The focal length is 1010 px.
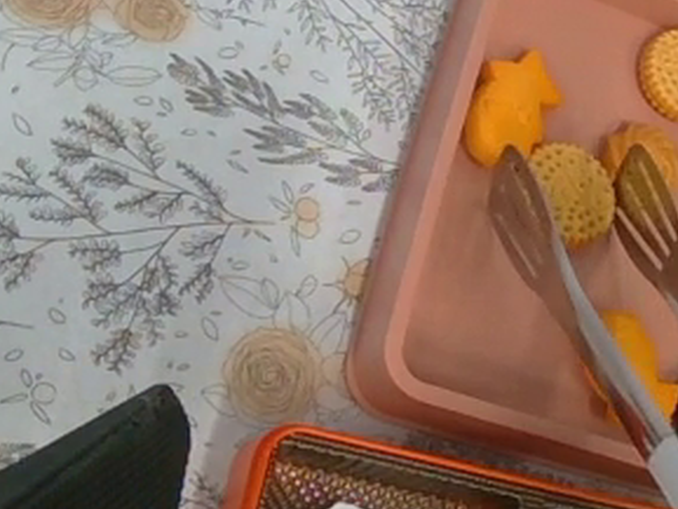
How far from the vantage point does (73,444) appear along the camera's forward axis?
0.125 meters

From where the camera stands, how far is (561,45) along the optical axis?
18.40 inches

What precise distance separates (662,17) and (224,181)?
22.7 centimetres

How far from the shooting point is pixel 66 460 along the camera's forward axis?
0.117 m

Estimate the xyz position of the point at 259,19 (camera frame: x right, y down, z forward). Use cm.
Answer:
(-3.2, -10.1, 45.1)

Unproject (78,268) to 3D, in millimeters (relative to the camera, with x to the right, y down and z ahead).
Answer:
(-97, 6, 406)

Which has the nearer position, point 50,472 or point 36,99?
point 50,472

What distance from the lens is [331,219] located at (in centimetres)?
43.6

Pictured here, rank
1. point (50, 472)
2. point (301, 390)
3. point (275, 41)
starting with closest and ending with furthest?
point (50, 472) < point (301, 390) < point (275, 41)

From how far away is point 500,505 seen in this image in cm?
38.9

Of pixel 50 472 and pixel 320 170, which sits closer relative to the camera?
pixel 50 472

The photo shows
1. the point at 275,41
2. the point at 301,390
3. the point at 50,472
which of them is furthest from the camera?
the point at 275,41

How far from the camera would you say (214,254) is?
1.378 feet

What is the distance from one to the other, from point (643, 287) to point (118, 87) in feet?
0.790

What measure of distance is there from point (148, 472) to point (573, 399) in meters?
0.315

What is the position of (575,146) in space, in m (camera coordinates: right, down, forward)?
(0.107, -0.048, 0.443)

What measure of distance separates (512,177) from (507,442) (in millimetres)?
111

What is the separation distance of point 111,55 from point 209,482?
0.580ft

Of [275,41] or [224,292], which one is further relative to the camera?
[275,41]

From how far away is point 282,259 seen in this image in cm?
42.6

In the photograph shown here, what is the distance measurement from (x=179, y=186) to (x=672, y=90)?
0.230 metres

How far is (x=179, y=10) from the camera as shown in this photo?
443mm

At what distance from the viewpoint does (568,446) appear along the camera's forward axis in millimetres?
399
